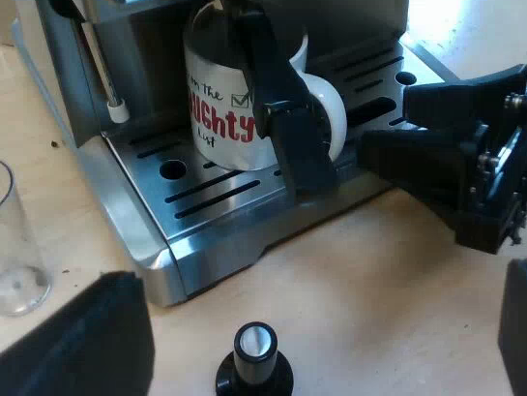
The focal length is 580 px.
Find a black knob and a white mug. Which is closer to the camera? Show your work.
Black knob: pixel (255, 369), depth ≈ 33.4 cm
White mug: pixel (227, 139), depth ≈ 40.0 cm
Compare the depths: 33.4 < 40.0
Closer to the camera: black knob
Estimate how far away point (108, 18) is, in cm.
25.3
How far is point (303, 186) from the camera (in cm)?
24.5
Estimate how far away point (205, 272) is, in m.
0.398
